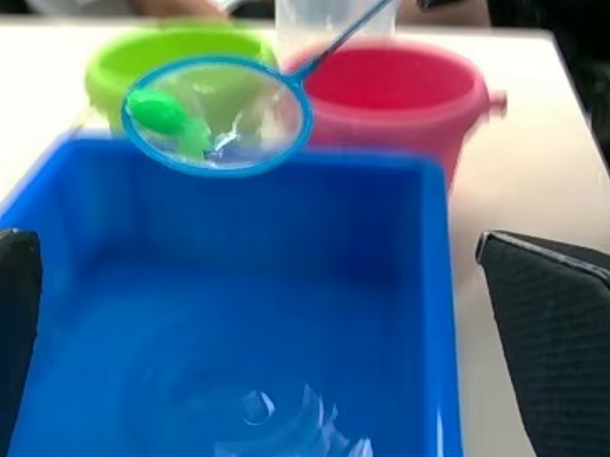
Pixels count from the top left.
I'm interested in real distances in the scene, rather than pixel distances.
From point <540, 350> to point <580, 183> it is 0.384 m.
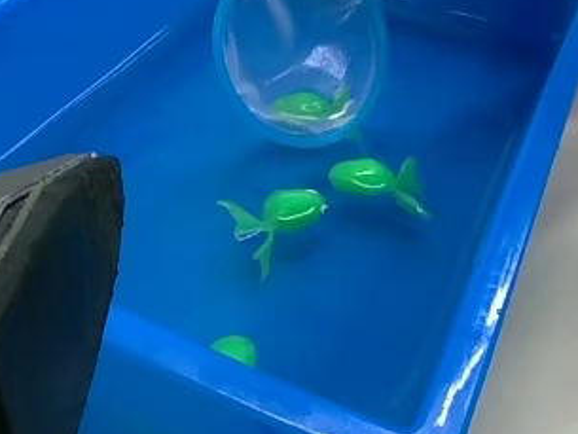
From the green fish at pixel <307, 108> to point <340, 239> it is 0.058 m.
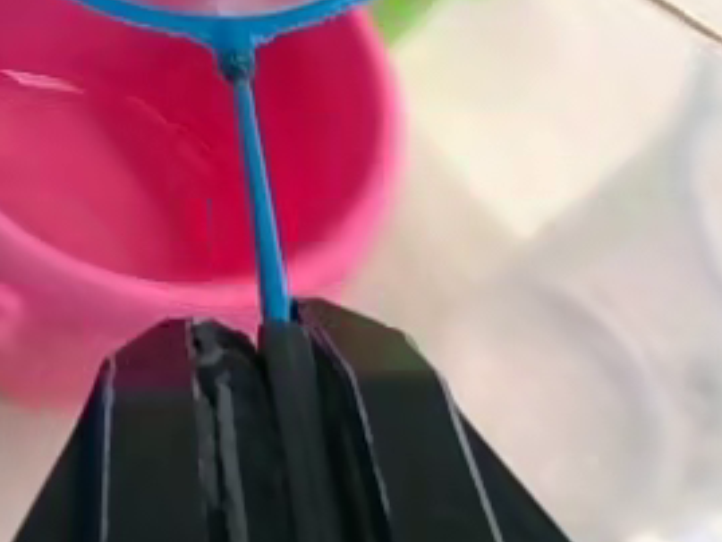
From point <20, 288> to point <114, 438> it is 0.125 m.
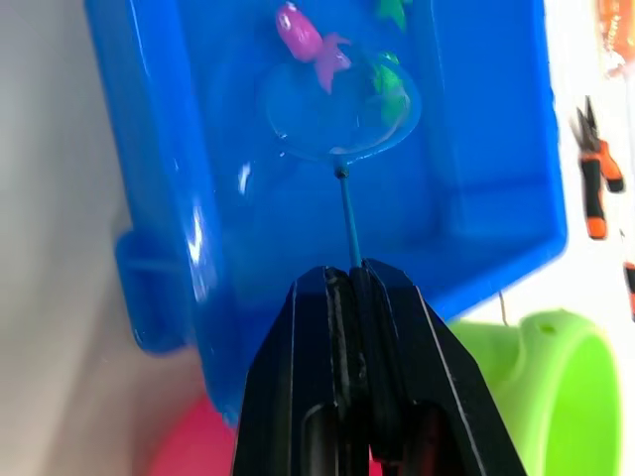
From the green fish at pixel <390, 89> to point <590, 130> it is 0.373 m.
